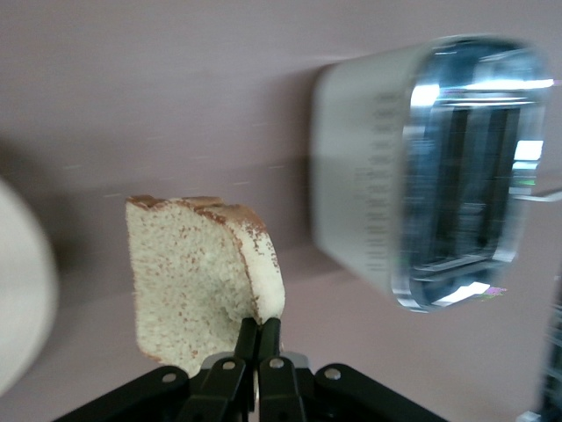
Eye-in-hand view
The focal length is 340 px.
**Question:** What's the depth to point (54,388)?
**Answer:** about 38.4 centimetres

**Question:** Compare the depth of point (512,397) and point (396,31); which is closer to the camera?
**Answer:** point (396,31)

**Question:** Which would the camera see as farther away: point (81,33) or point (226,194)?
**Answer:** point (226,194)

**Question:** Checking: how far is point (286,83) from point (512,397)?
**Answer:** about 91.9 centimetres

